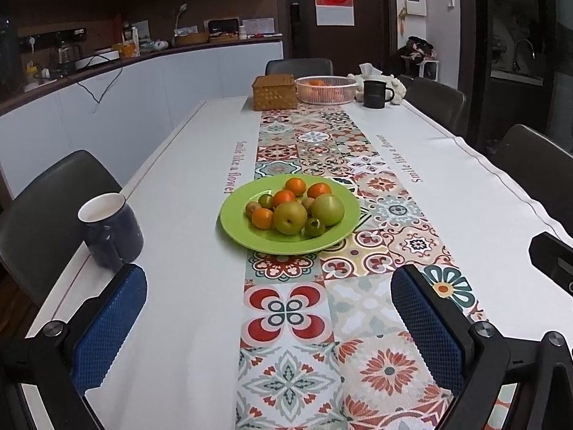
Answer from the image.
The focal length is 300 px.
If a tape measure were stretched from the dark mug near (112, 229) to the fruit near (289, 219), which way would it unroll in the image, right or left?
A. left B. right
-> B
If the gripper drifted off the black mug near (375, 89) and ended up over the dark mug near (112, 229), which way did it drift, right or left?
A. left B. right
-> A
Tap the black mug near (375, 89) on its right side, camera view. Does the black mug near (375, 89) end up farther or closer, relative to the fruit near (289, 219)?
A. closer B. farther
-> A
